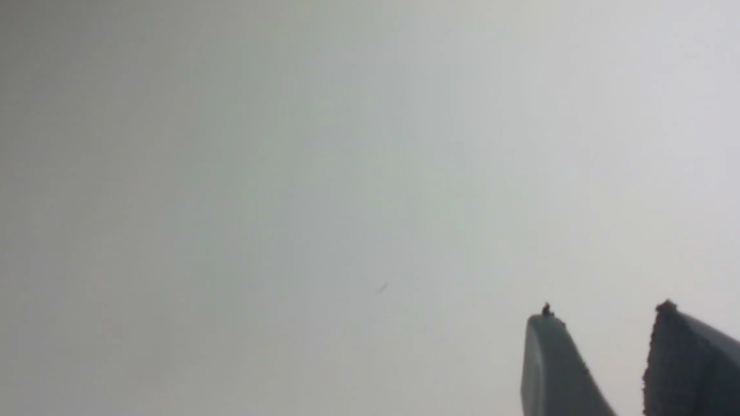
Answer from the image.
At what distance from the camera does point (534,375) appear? I'd estimate 9.2 cm.
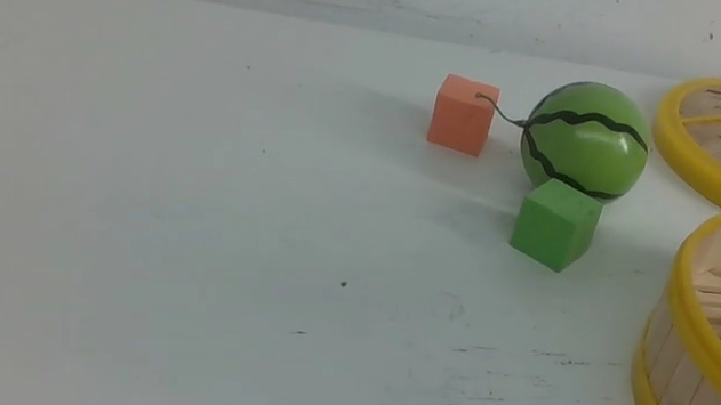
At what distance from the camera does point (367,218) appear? I'd estimate 59.3 cm.
